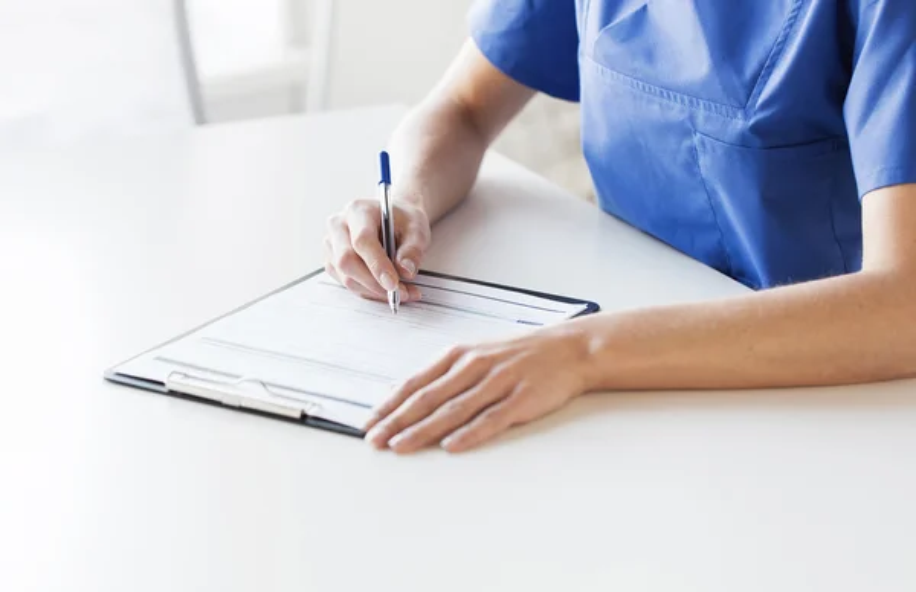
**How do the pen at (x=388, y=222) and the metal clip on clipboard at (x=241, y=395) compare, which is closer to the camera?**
In the depth comparison of the pen at (x=388, y=222) and the metal clip on clipboard at (x=241, y=395), the closer one is the metal clip on clipboard.

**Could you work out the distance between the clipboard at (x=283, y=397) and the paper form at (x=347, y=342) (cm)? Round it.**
The paper form at (x=347, y=342) lies at a distance from the clipboard at (x=283, y=397) of about 11cm.

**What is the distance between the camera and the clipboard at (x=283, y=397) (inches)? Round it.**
The clipboard at (x=283, y=397) sits 53in from the camera.

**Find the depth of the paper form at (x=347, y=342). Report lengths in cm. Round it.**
The range from the camera to the paper form at (x=347, y=342) is 144cm.

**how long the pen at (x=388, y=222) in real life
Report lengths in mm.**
End to end, the pen at (x=388, y=222) spans about 141mm.

